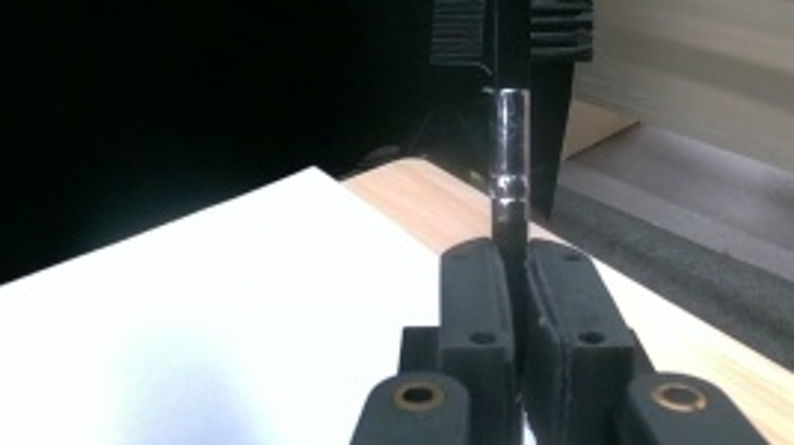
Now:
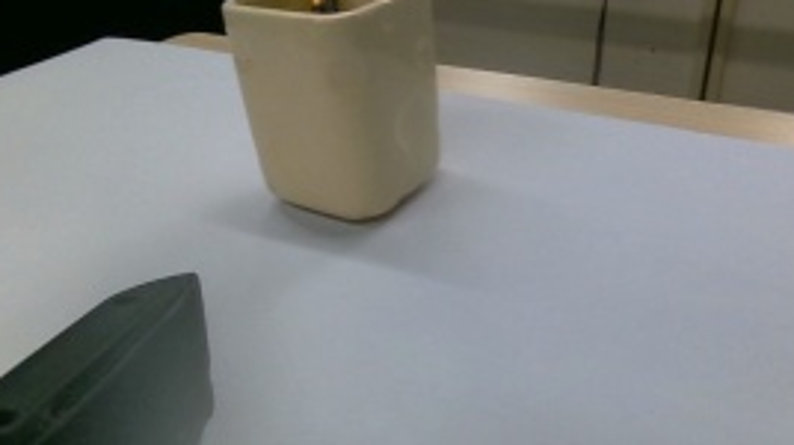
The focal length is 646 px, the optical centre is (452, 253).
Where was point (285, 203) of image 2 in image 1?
out of view
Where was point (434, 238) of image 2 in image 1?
out of view
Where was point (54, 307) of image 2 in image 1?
out of view
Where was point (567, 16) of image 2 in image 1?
out of view
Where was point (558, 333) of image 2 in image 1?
out of view
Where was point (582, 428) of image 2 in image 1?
out of view
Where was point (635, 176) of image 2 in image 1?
out of view
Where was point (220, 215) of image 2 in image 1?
out of view
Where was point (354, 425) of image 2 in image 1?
out of view
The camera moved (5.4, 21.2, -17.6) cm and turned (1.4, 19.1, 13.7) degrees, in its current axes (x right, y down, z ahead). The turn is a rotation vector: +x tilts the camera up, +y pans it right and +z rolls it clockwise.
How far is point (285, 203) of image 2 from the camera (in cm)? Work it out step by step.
Same point in image 1: out of view, so can't triangulate
Estimated depth ≈ 36.7 cm
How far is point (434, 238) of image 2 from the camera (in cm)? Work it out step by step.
Same point in image 1: out of view, so can't triangulate
Estimated depth ≈ 33.0 cm
